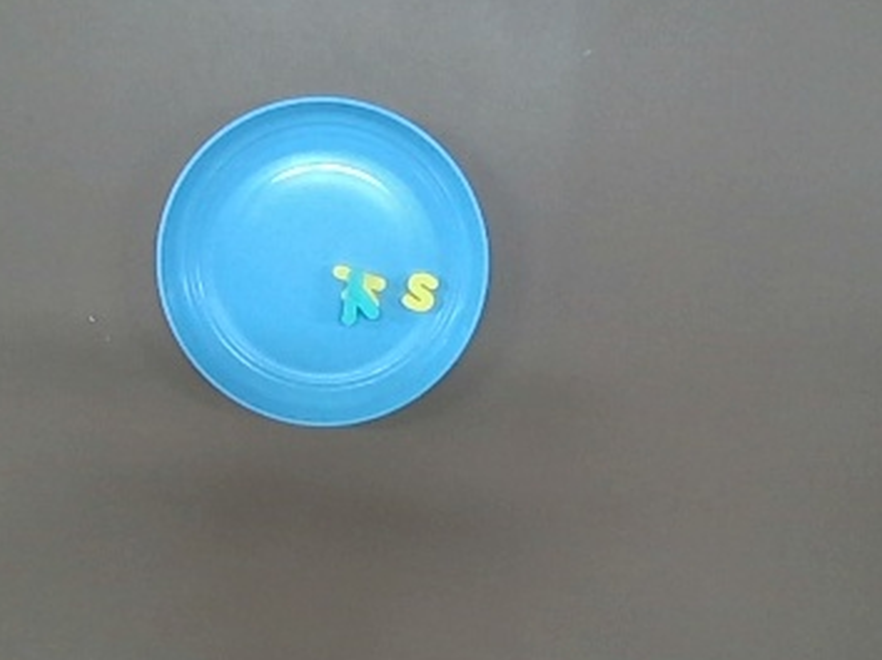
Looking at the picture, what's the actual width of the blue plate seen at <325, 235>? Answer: Around 19.7 cm, I'd say.
